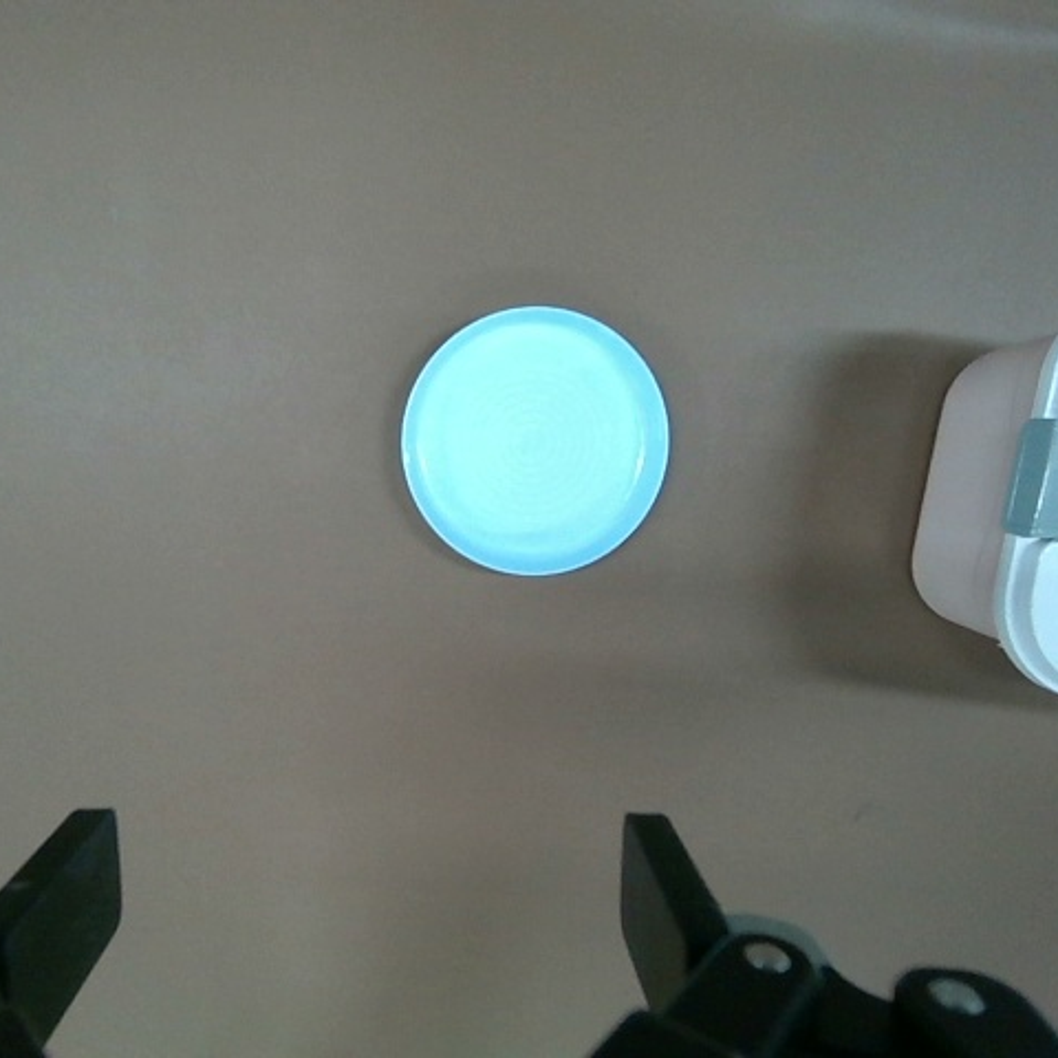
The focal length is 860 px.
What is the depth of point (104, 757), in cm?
63.2
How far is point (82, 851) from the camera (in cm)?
13.5
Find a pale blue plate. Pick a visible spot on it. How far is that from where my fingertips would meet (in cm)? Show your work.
Where the fingertips would meet: pixel (370, 861), depth ≈ 16.4 cm
Pale blue plate: pixel (536, 430), depth ≈ 60.7 cm
Ahead = object depth - fingertip depth = 60.7 - 16.4 = 44.3 cm
Right of the fingertips ≈ 9.0 cm
Down from the fingertips ≈ -13.9 cm
Distance = √(ahead² + right² + down²) = √(44.3² + 9.0² + (-13.9)²) = 47.3 cm
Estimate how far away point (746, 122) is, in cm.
59.2
